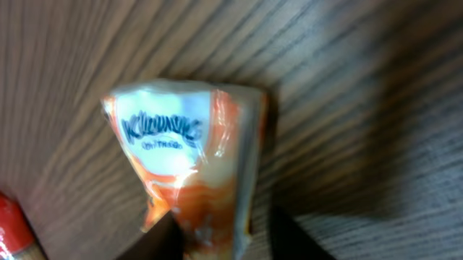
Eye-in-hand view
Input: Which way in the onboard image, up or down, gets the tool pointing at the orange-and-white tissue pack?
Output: Up.
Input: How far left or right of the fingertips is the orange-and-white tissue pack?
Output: Left: 0.012 metres.
